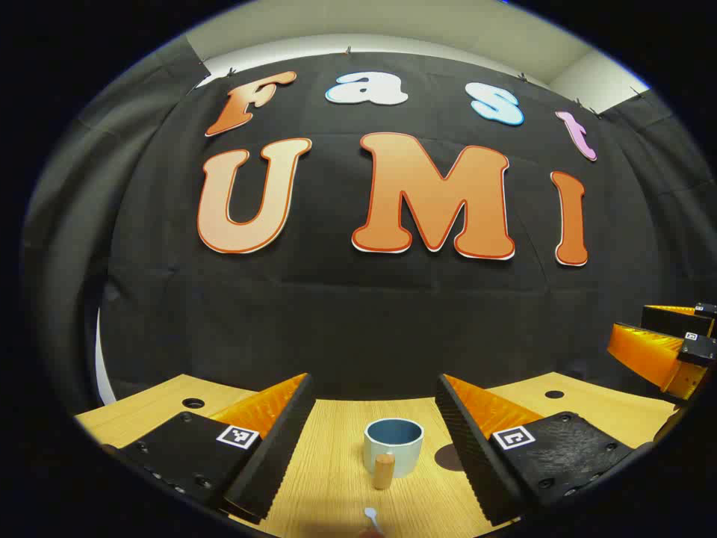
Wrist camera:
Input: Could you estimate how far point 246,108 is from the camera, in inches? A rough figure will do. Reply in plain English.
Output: 21 inches.
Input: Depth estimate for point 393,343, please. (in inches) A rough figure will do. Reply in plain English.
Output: About 20 inches.
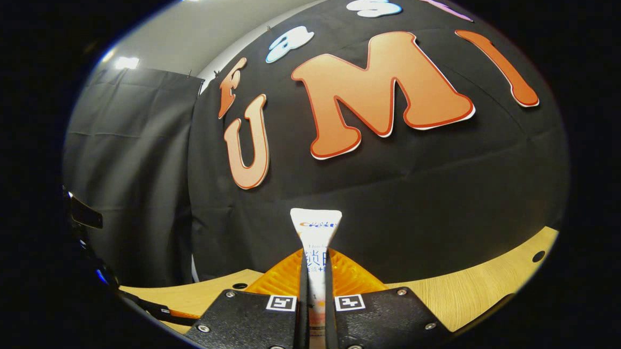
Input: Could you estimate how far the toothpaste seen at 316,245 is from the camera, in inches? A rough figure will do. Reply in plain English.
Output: 5 inches.
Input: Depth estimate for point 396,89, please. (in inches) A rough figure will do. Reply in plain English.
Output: About 10 inches.
